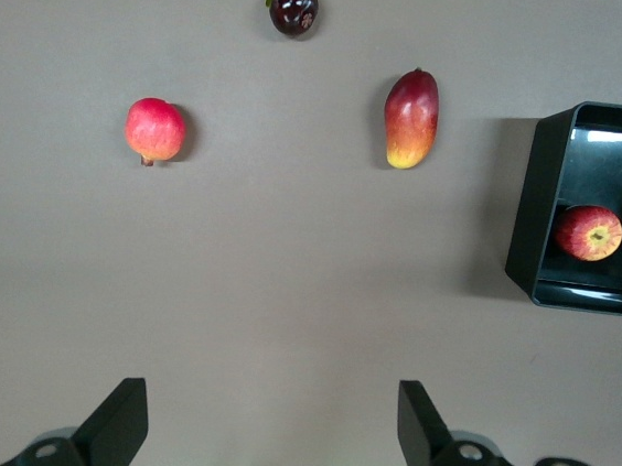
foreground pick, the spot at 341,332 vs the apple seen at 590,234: apple seen at 590,234
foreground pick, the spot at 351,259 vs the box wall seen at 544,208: box wall seen at 544,208
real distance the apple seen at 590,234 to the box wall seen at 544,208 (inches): 3.1
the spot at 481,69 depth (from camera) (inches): 22.6
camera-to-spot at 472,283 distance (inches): 24.7
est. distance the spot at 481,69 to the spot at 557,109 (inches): 4.6
